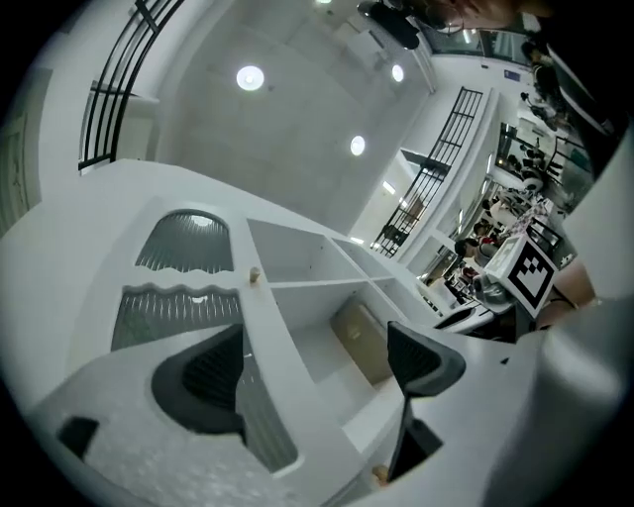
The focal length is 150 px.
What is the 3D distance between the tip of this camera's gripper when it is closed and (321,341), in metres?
0.485

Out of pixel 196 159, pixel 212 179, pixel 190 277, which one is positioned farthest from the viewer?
pixel 196 159

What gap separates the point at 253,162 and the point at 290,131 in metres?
1.386

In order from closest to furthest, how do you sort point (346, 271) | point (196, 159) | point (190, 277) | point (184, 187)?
point (190, 277)
point (346, 271)
point (184, 187)
point (196, 159)

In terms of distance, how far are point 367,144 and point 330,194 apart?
2.175 meters

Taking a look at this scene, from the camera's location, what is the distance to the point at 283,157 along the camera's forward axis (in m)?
3.912

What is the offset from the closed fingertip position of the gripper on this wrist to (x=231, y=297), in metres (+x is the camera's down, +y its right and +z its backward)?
(0.019, -0.146, -0.106)

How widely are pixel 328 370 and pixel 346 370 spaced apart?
0.074m

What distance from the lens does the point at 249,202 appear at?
1.374 m

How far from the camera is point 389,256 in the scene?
467.2 cm

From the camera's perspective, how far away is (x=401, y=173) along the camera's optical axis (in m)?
5.213

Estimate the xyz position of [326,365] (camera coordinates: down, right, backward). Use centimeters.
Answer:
(38.2, 3.0, -43.0)

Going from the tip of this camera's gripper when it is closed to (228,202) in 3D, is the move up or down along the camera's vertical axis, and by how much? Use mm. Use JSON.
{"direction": "up", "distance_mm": 481}

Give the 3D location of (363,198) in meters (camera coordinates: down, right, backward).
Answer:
(-2.137, 1.803, -5.595)

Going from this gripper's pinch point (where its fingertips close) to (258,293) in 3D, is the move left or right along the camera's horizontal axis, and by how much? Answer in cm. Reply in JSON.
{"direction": "left", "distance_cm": 11.2}

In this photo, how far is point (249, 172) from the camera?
3817 mm

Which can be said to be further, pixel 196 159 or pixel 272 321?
pixel 196 159

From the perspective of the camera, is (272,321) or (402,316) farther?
(402,316)

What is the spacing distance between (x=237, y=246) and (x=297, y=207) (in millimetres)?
5108

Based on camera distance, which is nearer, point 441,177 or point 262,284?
point 262,284

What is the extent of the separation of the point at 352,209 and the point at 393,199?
6.616ft

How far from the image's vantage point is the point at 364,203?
5729 mm

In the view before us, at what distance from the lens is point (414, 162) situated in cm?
460.7

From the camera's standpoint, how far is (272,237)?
59.5 centimetres

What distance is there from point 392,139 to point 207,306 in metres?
6.419

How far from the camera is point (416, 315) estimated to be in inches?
24.55

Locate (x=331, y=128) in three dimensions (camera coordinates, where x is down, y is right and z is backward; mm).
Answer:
(-3710, 413, -3696)
